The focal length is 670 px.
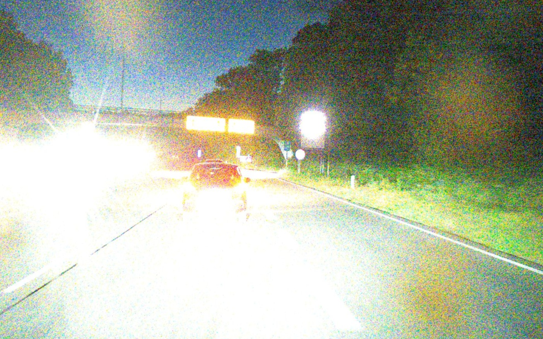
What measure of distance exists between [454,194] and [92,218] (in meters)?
11.3

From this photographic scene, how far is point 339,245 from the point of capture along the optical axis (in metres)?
12.9

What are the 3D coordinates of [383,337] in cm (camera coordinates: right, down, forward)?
(102, 146, 611)

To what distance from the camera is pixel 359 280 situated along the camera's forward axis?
901 cm

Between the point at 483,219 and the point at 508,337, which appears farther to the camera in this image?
the point at 483,219

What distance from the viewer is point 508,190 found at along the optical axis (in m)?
19.2

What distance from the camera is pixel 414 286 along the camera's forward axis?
8.69 metres

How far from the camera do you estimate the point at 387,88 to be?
28446mm

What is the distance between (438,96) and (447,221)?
1063 centimetres

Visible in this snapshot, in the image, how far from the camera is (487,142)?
2236 cm

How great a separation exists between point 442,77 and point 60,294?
23.1 m

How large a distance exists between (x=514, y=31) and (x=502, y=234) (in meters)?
7.54

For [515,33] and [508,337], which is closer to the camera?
[508,337]

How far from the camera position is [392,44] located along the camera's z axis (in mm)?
34104

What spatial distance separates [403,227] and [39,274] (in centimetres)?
992

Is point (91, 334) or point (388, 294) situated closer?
point (91, 334)

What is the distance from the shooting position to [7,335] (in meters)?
5.97

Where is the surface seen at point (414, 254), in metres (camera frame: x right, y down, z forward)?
(2.49, 1.42, 11.75)

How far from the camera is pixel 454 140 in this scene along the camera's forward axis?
24531 mm

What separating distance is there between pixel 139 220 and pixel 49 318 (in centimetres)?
1133

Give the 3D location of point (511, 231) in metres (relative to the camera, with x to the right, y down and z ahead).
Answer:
(4.80, 1.19, 13.50)

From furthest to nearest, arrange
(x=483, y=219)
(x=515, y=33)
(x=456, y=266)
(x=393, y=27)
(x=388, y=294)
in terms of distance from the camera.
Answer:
(x=393, y=27) > (x=515, y=33) > (x=483, y=219) > (x=456, y=266) > (x=388, y=294)

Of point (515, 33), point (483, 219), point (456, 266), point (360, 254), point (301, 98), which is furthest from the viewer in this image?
point (301, 98)
